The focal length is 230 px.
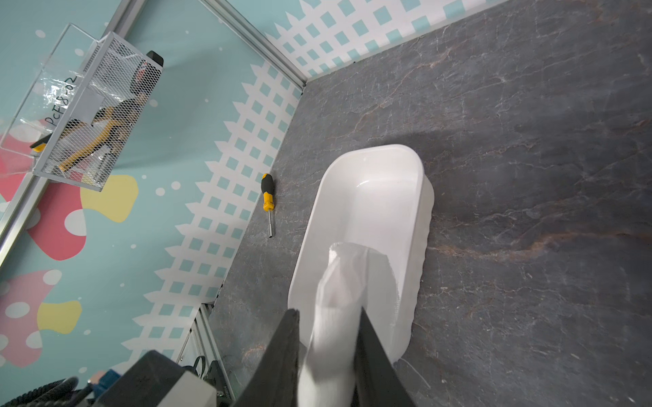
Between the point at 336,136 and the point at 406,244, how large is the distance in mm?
320

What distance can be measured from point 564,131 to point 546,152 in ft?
0.07

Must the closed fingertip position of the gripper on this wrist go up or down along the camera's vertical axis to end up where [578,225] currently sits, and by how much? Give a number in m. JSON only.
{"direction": "up", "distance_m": 0.028}

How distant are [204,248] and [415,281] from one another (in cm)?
62.1

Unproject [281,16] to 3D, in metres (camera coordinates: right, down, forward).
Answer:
(-0.101, -0.428, 0.579)

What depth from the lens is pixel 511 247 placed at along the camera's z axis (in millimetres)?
221

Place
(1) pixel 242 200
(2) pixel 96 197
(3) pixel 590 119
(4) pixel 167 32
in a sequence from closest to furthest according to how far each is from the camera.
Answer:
(3) pixel 590 119 < (2) pixel 96 197 < (4) pixel 167 32 < (1) pixel 242 200

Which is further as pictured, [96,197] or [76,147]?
[96,197]

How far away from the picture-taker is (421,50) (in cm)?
40.1

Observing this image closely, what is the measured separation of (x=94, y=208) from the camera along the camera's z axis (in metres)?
0.52

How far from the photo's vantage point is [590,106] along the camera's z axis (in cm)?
21.5

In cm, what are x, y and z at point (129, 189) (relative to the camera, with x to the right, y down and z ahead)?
(-46.2, -1.7, 55.0)

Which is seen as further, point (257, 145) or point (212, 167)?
point (257, 145)

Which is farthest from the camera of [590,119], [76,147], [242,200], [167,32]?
[242,200]

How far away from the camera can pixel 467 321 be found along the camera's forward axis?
22.5cm

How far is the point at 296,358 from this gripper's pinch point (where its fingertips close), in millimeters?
25

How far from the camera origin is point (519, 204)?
22.8cm

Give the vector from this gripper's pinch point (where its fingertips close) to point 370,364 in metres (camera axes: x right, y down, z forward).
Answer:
(0.014, -0.006, -0.030)

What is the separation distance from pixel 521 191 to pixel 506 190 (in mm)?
12

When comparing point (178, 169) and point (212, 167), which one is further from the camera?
point (212, 167)

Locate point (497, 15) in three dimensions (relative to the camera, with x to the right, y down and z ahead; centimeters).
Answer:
(24.9, -23.9, 32.0)

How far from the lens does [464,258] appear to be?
0.24 meters

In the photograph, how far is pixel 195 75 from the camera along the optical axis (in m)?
0.60

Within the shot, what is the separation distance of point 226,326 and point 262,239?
208 mm

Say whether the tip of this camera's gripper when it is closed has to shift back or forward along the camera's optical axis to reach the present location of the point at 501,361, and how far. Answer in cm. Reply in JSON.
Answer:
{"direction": "forward", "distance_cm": 10.4}

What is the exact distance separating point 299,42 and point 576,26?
1.839 feet

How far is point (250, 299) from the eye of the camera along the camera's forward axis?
0.51m
